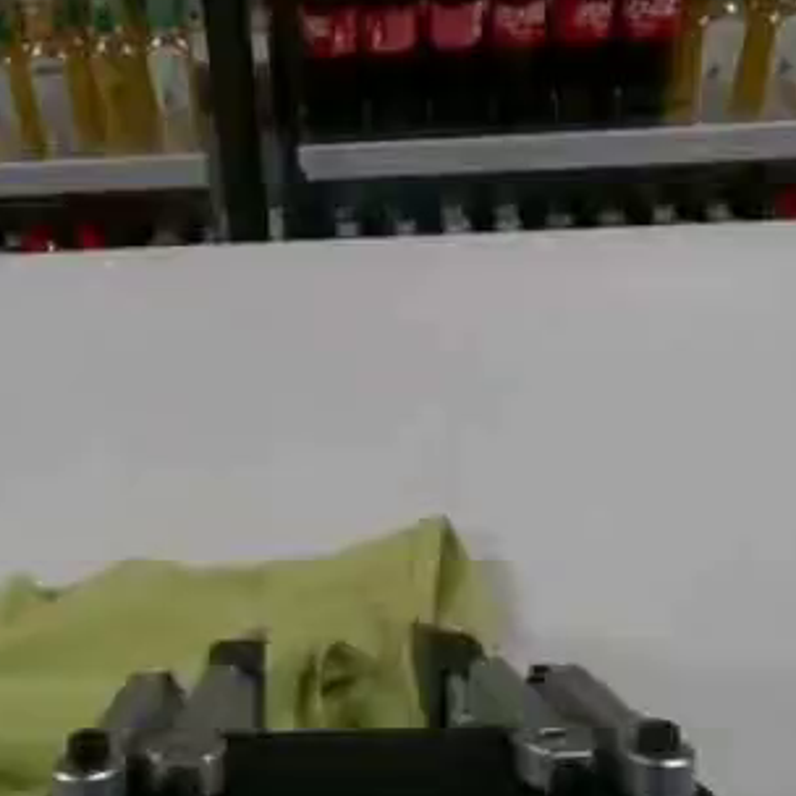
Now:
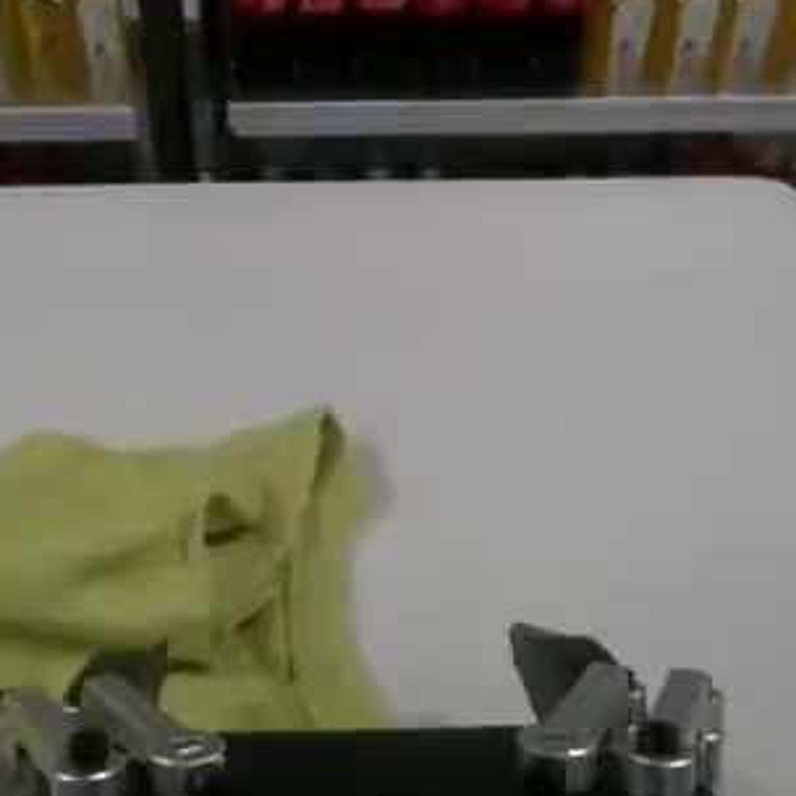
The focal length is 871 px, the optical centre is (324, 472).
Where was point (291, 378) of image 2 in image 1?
[384, 469]
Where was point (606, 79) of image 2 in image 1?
[693, 107]
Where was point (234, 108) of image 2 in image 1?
[304, 151]
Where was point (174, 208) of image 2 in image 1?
[255, 272]
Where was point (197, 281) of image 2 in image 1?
[277, 354]
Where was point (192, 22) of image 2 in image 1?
[261, 65]
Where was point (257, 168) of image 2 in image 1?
[329, 210]
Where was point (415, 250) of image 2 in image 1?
[508, 312]
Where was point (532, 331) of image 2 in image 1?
[647, 407]
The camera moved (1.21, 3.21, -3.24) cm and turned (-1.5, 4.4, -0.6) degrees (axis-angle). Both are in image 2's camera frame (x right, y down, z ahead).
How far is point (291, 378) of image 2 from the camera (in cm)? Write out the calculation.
Same point in image 1: (384, 469)
Lens distortion: small
Without the rotation = (384, 469) rotated by (1.5, -4.4, 0.6) degrees = (317, 446)
Disparity in y = 446 − 378 = 68 px
Pixels from centre = 446 − 472 = -26 px
Depth = (focal length × move down − pixels from centre × move ahead) / disparity = (871 × 3.21 − (-26) × (-3.24)) / 68 = (2795.91 − 84.24) / 68 = 2711.67 / 68 = 39.9 cm
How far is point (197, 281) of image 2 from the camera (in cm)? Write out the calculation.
Same point in image 1: (277, 354)
Lens distortion: small
Without the rotation = (277, 354) rotated by (1.5, -4.4, 0.6) degrees = (211, 329)
Disparity in y = 329 − 281 = 48 px
Pixels from centre = 329 − 472 = -143 px
Depth = (focal length × move down − pixels from centre × move ahead) / disparity = (871 × 3.21 − (-143) × (-3.24)) / 48 = (2795.91 − 463.32) / 48 = 2332.59 / 48 = 48.6 cm
